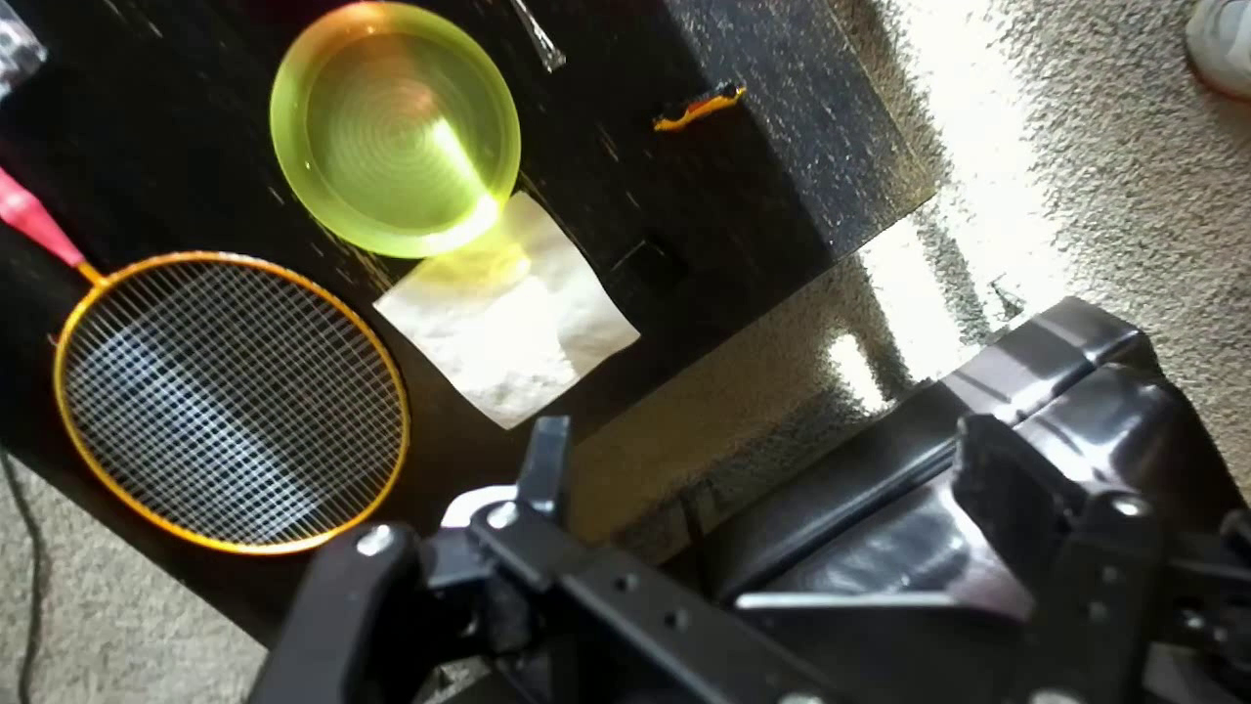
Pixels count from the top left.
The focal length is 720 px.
Seen from the camera, the green bowl seen at x=395, y=127 lies at a depth of 556 mm.
The white paper seen at x=509, y=332 is approximately 164 mm in width.
The camera is separated from the white paper seen at x=509, y=332 by 627 mm.
